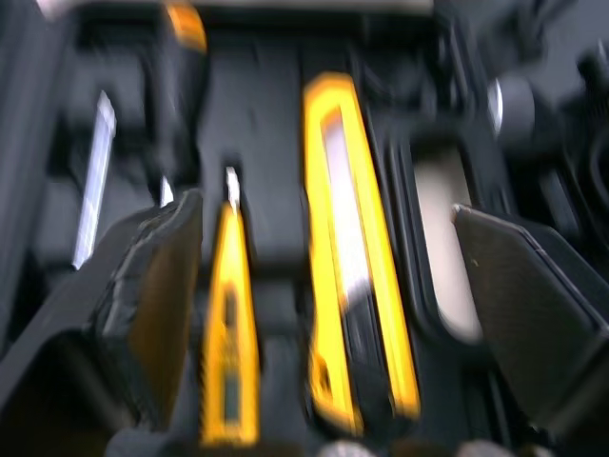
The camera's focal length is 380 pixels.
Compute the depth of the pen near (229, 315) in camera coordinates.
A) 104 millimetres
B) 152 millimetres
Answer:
A
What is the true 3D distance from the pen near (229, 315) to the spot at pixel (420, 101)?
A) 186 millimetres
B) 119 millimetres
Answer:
B
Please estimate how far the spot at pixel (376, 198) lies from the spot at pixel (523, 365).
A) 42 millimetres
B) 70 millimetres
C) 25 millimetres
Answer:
B
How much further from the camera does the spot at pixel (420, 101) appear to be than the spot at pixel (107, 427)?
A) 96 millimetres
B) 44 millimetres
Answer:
A
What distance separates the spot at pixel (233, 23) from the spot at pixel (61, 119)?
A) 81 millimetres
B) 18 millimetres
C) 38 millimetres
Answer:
A
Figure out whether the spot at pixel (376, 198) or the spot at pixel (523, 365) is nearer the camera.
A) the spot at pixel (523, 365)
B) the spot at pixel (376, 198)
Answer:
A
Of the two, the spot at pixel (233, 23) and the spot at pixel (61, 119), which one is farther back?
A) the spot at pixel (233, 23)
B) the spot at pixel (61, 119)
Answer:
A
